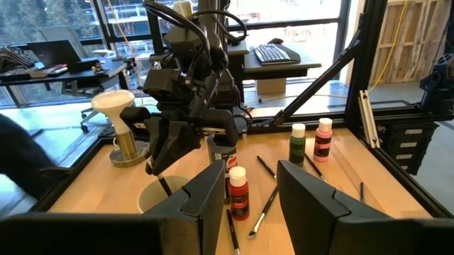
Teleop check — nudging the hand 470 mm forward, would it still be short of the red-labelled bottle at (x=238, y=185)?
no

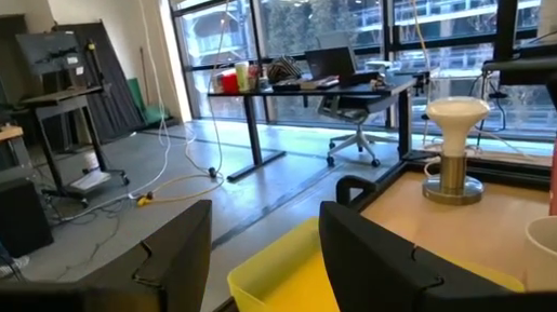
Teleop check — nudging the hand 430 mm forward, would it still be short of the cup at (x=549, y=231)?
no

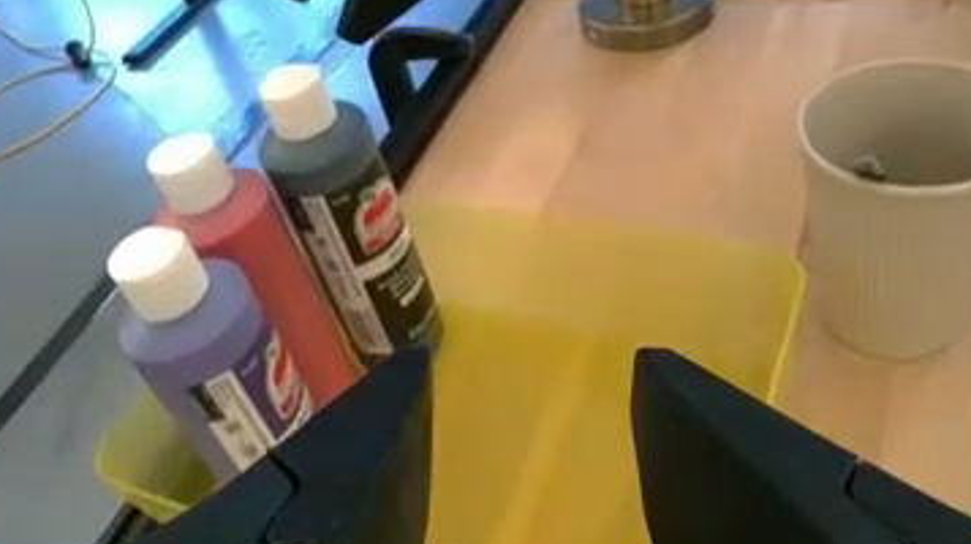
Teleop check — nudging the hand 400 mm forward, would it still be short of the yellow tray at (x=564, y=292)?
no

